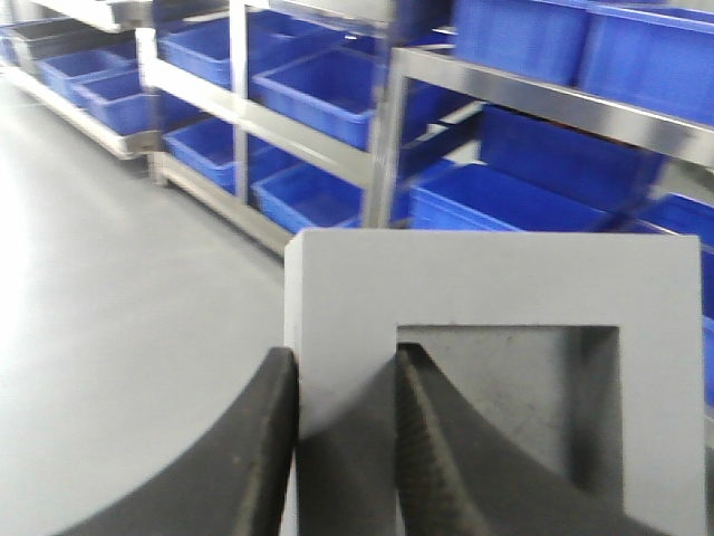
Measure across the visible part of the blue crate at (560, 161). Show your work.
Actual size ~ 46.8 cm
Opposite edges: (481, 138), (649, 187)
Apparent size = sqrt((649 - 481)**2 + (187 - 138)**2) = 175 px
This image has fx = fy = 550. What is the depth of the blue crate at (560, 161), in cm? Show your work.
Depth = focal length * actual size / apparent size = 550 * 46.8 / 175 = 147.1 cm
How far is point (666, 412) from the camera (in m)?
0.119
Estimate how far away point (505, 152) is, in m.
1.604
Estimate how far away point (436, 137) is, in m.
1.594
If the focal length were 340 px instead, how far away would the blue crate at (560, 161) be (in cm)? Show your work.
Depth = focal length * actual size / apparent size = 340 * 46.8 / 175 = 90.9 cm
